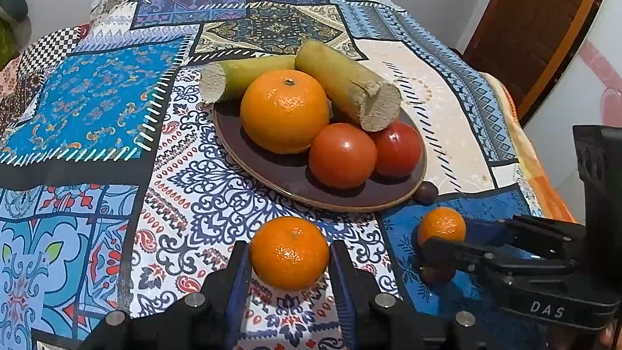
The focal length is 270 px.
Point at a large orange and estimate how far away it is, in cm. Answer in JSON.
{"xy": [284, 110], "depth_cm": 17.5}
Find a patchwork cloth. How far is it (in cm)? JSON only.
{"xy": [146, 226], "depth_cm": 15.1}
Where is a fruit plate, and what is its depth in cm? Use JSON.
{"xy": [287, 174], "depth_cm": 19.4}
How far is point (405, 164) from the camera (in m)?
0.19
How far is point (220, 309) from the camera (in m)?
0.07
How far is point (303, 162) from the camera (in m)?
0.21
